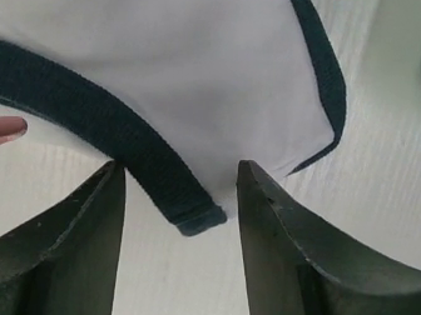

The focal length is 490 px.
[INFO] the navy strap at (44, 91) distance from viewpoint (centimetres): 13.2
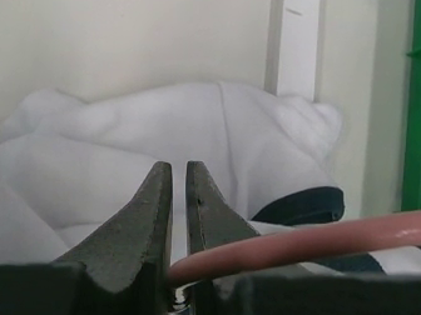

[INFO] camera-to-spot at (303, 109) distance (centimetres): 34.5
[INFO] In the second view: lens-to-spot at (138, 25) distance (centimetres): 37.2
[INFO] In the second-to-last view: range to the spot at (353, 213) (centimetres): 22.9
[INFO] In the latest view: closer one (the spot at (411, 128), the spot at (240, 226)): spot at (240, 226)
